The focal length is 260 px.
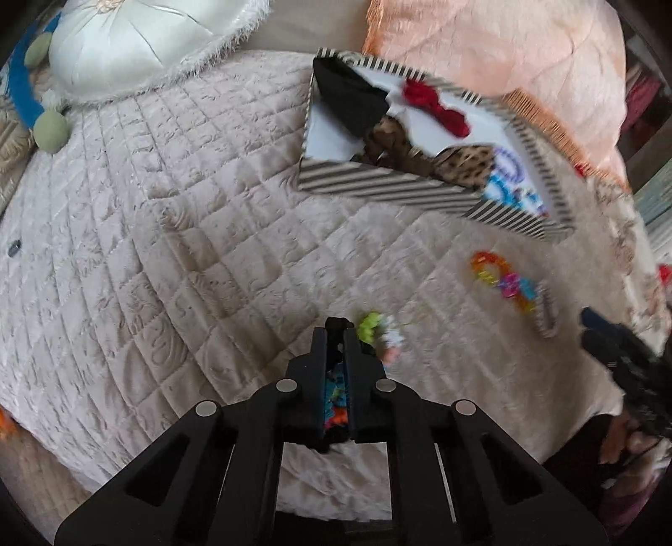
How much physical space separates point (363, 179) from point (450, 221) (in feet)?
0.301

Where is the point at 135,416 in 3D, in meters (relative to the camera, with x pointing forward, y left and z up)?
(0.109, 0.124, -0.088)

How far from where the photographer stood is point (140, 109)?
0.198 m

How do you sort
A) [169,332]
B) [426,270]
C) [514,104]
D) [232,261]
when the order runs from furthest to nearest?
[514,104]
[426,270]
[232,261]
[169,332]

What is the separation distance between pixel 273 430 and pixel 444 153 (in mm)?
225

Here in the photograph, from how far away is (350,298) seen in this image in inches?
6.44

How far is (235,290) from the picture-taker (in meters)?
0.152

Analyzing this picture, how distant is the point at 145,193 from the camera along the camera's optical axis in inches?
6.33

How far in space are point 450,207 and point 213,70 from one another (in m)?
0.349

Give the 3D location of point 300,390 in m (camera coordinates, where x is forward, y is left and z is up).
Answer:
(0.076, 0.010, -0.036)

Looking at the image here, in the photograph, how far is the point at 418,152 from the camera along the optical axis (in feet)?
0.659

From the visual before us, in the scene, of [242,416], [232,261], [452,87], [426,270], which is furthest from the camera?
[452,87]

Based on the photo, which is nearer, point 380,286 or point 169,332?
point 169,332

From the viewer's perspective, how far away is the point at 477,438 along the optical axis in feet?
0.169

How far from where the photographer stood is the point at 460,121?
25.3 centimetres

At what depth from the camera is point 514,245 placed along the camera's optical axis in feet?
0.720

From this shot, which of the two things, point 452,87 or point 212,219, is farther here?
point 452,87

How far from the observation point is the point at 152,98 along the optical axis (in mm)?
208

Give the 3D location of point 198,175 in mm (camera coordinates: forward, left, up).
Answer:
(179, 108, 81)

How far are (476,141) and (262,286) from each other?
31.7cm

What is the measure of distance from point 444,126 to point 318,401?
325 mm

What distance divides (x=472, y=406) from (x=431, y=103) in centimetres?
32.6
